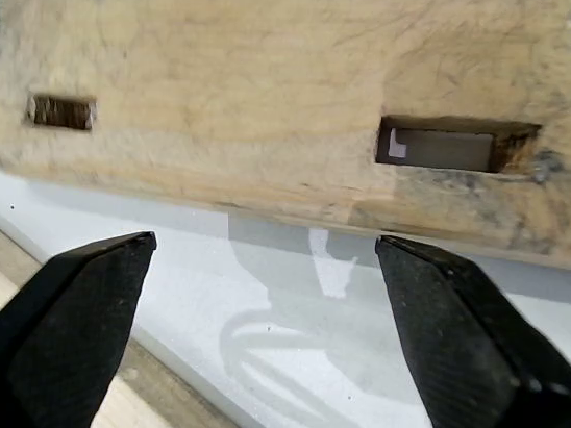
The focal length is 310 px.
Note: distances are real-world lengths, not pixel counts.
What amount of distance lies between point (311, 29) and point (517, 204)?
0.08m

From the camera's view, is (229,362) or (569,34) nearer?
(569,34)

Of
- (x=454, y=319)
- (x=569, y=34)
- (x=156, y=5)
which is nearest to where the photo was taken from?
(x=454, y=319)

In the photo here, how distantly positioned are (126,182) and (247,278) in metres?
0.06

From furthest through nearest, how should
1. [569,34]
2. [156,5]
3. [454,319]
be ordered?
[156,5] → [569,34] → [454,319]

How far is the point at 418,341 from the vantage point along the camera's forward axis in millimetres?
73

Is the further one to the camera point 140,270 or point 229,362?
point 229,362

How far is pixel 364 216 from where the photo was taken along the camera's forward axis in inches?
3.72

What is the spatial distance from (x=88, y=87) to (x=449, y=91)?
0.418 feet

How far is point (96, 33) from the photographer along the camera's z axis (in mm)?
124

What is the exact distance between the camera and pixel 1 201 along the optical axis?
17.0 cm

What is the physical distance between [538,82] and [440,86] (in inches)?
0.90

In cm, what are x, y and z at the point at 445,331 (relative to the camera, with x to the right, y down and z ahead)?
(3.2, 2.3, 6.3)

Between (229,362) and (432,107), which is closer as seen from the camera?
(432,107)

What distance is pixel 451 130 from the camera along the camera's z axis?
3.85 inches

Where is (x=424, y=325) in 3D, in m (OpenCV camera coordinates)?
(0.031, 0.025, 0.070)

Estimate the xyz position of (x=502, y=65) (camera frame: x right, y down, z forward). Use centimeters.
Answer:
(5.7, -3.9, 8.6)

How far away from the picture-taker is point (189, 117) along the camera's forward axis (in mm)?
111

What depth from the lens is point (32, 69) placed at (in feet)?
0.43

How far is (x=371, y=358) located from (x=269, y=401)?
45 millimetres

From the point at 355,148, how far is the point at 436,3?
44 mm

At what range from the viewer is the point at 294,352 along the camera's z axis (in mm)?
122

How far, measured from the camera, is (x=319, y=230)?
0.12 m
